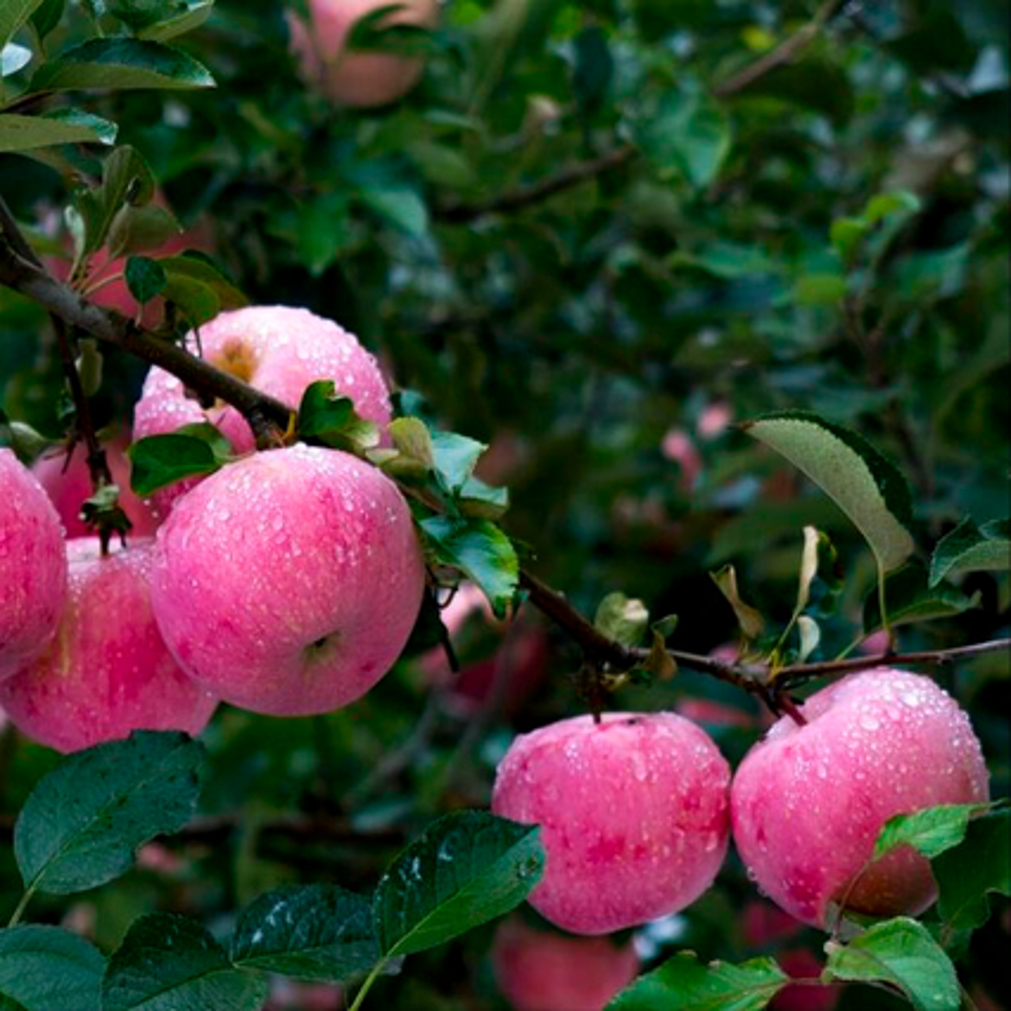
The distance from the camera to the green leaf at (105,810) is 825 mm.
Measured from the camera, the pink apple at (288,580) is 790 mm away.
The distance between the lens and the point at (466,542) is 807 mm.
The point at (236,475) and the pink apple at (288,580) sit about 38 mm from each other.
Along the camera's viewing axis, the point at (236,475) is 808 mm out.
